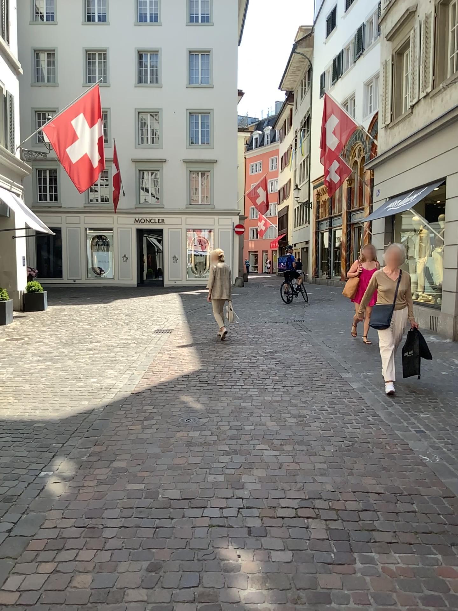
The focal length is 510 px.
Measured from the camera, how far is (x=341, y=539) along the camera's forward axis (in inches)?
108

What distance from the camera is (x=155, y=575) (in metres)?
2.43

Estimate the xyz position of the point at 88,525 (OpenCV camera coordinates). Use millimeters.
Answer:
(-804, 1255, 2883)

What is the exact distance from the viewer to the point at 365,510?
10.0 ft

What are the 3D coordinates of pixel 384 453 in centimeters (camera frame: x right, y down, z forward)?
(119, 116, 393)

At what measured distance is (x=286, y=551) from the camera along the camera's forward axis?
8.57 ft

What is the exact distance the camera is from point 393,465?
3732 millimetres

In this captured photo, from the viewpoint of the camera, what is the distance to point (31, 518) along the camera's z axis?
298 cm

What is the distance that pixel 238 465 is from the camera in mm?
3641

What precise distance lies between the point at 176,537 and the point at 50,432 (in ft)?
6.76

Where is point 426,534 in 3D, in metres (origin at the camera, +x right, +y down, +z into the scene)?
(1.09, 1.28, 2.81)

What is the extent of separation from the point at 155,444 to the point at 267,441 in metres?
0.90

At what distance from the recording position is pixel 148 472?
354 centimetres

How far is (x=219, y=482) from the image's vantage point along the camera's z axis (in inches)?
133
